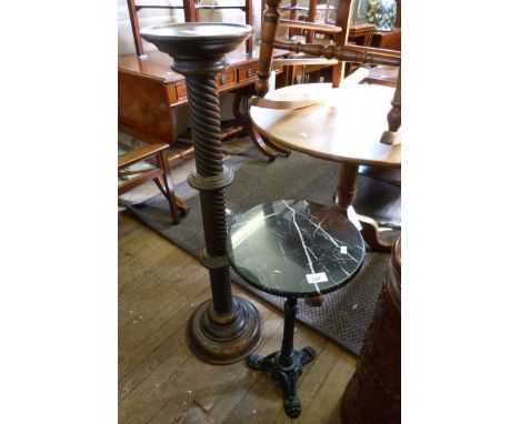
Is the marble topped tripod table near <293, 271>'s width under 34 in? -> Yes
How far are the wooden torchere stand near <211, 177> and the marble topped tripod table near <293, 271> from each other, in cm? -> About 39.4 cm apart.
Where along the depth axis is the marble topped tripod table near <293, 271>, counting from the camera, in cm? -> The depth is 120.8 cm.
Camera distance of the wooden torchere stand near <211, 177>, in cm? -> Roughly 133.7 cm.
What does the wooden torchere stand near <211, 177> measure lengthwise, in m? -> around 1.071 m
